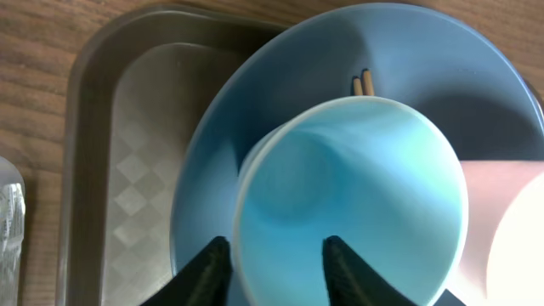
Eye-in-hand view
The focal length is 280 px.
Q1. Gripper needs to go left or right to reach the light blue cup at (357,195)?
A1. right

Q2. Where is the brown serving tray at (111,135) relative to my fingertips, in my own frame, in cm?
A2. 8.3cm to the left, 1.8cm up and 6.1cm forward

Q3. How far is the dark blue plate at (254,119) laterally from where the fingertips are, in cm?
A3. 0.8cm to the left

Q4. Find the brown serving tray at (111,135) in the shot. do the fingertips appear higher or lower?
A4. lower

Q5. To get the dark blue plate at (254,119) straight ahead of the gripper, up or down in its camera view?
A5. up

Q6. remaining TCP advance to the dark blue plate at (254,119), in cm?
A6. 5.2cm

